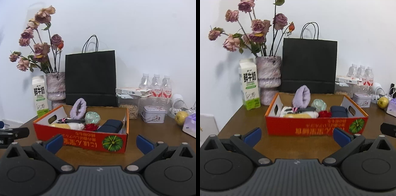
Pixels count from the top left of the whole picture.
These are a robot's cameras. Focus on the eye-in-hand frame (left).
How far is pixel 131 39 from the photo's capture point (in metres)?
0.530

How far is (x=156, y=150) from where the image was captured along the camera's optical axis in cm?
6.8

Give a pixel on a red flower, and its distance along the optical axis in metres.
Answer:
(90, 127), 0.385 metres

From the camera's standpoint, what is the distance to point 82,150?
312mm

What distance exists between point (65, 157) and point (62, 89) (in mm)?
363

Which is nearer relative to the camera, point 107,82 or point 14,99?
point 107,82

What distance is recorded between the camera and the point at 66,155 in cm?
29.2

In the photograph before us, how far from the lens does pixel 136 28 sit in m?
0.508

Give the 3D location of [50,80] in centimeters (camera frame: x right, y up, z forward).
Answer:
(-24.3, 9.3, 53.9)

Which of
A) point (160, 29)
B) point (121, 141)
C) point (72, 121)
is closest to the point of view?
point (121, 141)

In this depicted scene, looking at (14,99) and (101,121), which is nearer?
(101,121)

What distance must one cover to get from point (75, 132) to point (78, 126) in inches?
3.22

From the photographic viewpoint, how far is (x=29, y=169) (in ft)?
0.143

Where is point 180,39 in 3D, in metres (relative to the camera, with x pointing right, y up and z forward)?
(0.475, 0.362, 0.455)

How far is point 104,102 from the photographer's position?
51.8 centimetres

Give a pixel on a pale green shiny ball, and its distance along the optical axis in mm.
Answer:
(92,117), 440 mm

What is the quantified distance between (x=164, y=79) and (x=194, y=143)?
0.363 m

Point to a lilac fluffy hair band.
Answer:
(78,108)

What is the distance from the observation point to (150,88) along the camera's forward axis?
0.542 meters

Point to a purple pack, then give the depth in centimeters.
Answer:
(195, 127), 30.3 centimeters

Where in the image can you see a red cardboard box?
(84, 139)

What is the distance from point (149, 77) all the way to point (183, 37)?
14.26 inches

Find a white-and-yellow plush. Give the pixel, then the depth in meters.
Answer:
[73,125], 0.375 meters
